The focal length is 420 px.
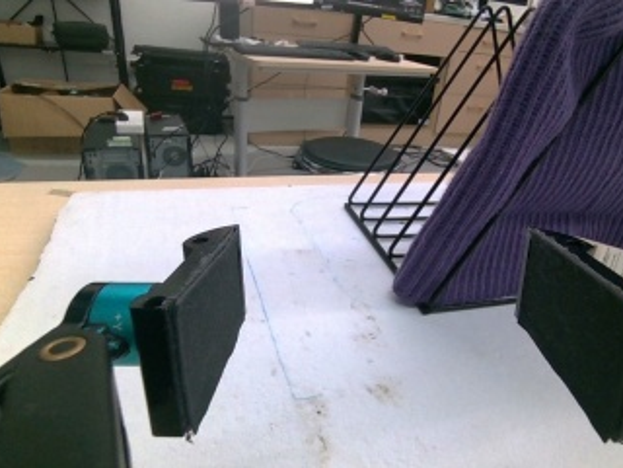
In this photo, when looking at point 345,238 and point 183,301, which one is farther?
point 345,238

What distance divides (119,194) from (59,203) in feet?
0.19

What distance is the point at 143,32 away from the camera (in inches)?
106.74

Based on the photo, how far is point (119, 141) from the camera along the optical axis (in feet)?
4.57

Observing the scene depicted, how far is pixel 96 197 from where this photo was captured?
374mm

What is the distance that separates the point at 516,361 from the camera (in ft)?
0.74

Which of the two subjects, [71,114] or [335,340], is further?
[71,114]

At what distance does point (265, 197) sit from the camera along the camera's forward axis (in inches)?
15.61

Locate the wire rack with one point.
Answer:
(415, 209)

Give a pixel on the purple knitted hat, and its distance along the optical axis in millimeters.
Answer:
(581, 147), 234 millimeters

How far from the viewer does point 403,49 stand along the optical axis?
2.54 metres

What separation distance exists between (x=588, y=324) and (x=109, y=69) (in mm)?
3131

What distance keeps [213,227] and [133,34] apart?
2.87 meters

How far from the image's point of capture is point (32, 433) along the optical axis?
1.94 inches

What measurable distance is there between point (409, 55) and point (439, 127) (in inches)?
22.08

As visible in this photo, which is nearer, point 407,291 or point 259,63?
point 407,291

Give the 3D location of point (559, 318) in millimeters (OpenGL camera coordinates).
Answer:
(51, -18, -84)

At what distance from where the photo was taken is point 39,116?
6.909 ft

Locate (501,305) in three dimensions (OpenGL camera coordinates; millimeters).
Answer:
(125, -47, -269)
